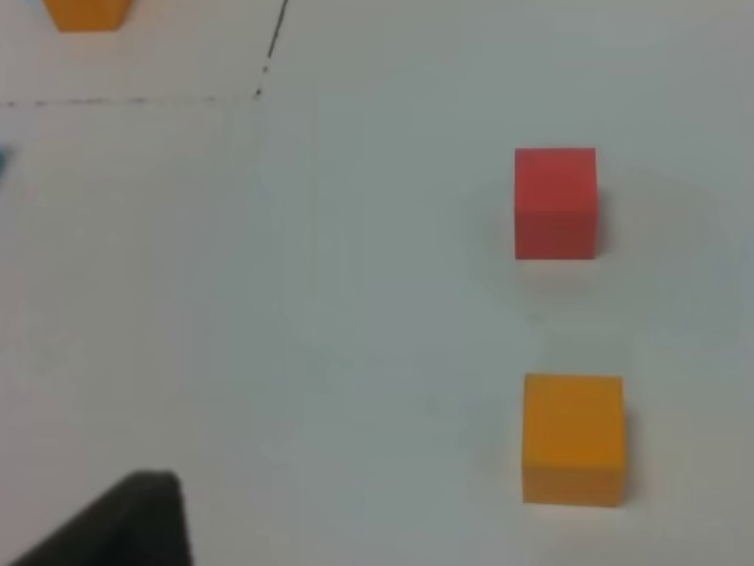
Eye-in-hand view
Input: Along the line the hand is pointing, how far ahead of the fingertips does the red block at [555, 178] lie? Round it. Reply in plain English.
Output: 31 centimeters.
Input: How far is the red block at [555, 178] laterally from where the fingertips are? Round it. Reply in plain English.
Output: Should be 4 centimeters to the right.
